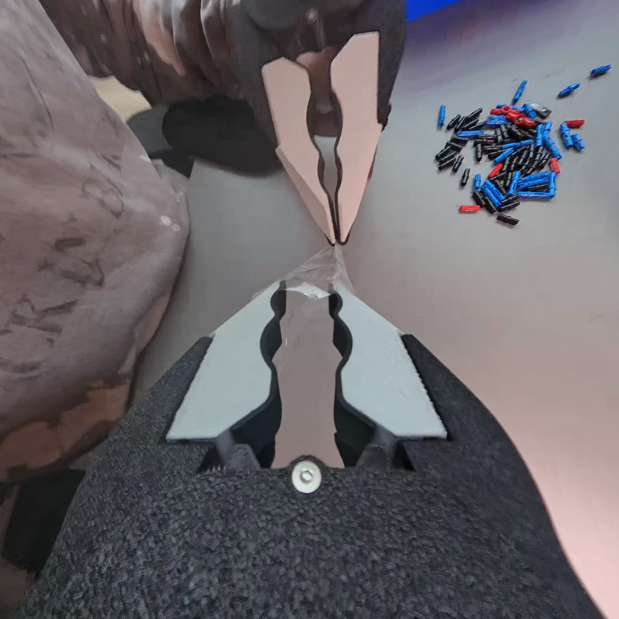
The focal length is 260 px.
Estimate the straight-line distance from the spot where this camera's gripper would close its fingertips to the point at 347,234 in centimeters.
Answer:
4.0

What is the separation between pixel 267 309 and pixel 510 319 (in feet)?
0.669

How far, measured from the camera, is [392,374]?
0.261ft

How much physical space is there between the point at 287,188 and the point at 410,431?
0.269 metres

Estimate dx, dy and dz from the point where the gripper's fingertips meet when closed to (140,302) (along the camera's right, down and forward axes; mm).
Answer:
(-149, 8, 76)

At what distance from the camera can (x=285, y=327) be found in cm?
23.8

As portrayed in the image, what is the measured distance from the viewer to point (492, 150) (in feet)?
0.794

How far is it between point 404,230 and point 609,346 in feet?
0.571

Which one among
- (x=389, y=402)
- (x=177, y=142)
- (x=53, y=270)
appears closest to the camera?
(x=389, y=402)

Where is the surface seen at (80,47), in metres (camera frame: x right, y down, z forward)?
(-0.225, -0.258, 0.255)

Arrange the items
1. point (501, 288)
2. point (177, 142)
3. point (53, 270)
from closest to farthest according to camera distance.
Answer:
point (53, 270), point (501, 288), point (177, 142)

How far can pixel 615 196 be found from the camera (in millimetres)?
217

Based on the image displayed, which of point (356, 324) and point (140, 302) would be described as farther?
point (140, 302)

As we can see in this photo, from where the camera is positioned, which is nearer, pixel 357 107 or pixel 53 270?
pixel 357 107

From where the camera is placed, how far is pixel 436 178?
0.817ft

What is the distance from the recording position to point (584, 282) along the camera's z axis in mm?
205

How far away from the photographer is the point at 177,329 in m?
0.257

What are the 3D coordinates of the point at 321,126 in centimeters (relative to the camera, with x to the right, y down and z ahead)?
(0.9, -13.9, 19.8)

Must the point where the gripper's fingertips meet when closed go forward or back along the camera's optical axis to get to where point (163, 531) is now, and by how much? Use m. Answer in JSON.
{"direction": "back", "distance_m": 0.108}

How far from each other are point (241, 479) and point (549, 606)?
0.167ft

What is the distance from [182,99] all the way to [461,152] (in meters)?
0.318

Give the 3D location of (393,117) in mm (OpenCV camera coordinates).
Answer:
(88, -203, 274)

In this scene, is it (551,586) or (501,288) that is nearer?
(551,586)

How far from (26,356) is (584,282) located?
1.336 feet

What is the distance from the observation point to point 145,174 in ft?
0.824

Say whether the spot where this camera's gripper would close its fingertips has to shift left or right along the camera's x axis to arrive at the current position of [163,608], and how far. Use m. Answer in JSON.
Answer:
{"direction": "left", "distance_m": 0.021}

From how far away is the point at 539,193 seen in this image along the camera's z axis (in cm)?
22.4
